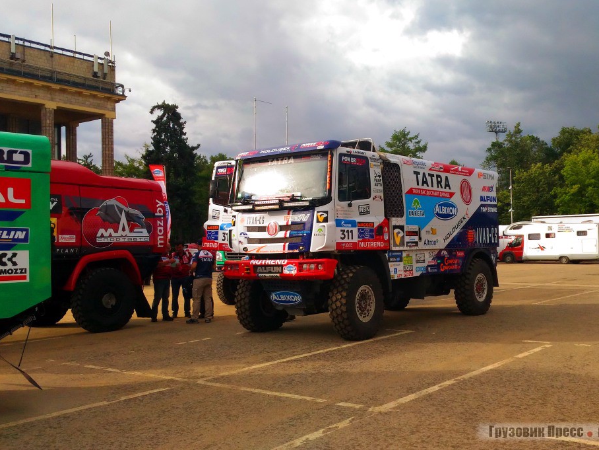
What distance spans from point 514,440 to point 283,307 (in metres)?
5.74

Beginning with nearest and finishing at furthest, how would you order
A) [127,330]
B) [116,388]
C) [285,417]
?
1. [285,417]
2. [116,388]
3. [127,330]

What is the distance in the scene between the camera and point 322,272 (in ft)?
31.2

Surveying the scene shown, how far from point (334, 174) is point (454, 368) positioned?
3.59m

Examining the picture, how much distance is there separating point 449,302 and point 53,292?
33.7ft

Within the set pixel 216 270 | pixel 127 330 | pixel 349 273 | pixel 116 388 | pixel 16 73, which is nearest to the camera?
pixel 116 388

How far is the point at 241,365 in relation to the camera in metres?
8.34

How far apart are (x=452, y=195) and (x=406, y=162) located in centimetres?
199

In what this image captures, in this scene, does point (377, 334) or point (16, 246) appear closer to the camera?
point (16, 246)

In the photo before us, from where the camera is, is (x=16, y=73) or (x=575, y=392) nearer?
(x=575, y=392)

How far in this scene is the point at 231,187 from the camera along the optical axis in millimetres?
11042

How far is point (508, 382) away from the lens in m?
7.03

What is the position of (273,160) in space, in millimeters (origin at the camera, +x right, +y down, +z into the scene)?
(-449, -1102, 10574)

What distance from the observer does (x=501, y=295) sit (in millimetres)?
18269

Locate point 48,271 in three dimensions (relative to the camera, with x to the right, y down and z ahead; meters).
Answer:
(-2.73, 0.51, 6.65)

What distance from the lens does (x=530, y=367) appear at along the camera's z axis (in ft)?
25.7

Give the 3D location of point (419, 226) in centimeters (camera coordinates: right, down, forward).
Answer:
(229, 3, 1176)

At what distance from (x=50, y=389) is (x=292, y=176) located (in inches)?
196

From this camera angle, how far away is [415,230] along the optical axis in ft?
38.2

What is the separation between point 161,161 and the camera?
5219 cm

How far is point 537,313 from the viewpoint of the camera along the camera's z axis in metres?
13.6

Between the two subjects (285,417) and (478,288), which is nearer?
(285,417)

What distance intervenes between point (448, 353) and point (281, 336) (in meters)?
3.21
